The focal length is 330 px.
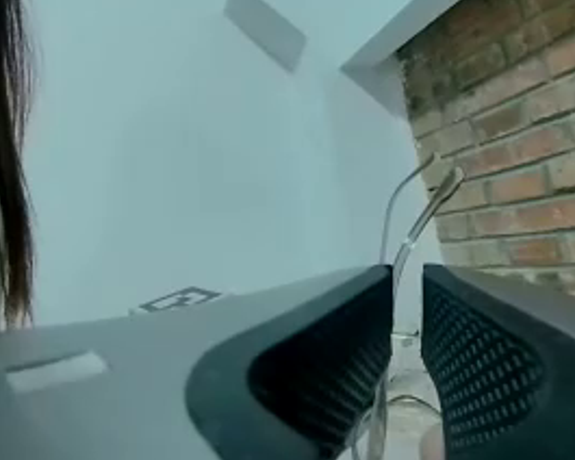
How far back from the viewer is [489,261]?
557 mm

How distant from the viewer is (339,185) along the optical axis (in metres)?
0.680

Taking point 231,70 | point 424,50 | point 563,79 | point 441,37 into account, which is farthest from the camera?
point 231,70

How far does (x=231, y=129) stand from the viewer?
2.174 ft

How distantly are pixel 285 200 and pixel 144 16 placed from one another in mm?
503

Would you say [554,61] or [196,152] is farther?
[196,152]

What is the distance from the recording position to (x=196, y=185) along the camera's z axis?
25.98 inches

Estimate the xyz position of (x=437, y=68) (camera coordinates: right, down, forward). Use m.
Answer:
(0.293, -0.321, 0.557)

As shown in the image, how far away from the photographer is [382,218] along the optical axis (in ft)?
2.253

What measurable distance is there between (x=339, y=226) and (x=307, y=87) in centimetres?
30.3

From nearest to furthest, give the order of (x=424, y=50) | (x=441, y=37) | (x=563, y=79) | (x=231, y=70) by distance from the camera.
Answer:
(x=563, y=79) → (x=441, y=37) → (x=424, y=50) → (x=231, y=70)

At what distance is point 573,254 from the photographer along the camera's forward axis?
38.6cm

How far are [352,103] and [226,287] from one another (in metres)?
0.452

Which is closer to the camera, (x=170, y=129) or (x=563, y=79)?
(x=563, y=79)

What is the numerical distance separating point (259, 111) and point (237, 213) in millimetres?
207

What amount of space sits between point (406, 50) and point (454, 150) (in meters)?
0.272

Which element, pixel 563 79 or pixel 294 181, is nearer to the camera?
pixel 563 79

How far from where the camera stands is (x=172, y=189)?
2.151 ft

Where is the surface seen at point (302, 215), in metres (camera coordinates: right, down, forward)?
(0.029, -0.027, 0.676)

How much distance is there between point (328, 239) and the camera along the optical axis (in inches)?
26.79

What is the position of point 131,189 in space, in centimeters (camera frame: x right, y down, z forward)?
(-29.6, -6.1, 64.7)

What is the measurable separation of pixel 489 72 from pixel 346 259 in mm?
461

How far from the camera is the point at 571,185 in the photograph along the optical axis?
14.12 inches
